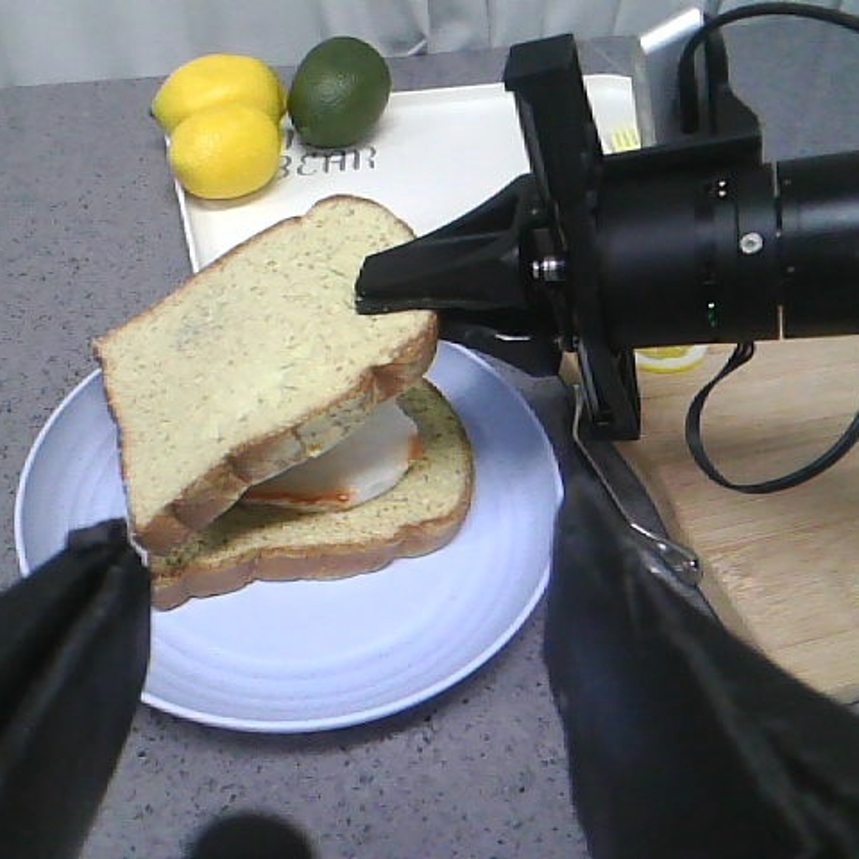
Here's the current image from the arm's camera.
Question: how wide the sandwich at (290,448) is? Report lengths in cm.
Answer: 12.0

Question: Not the pixel distance, the real one: how far is the plate at (283,657) from the bread at (255,365)? Report lengths in cm.
Answer: 11.3

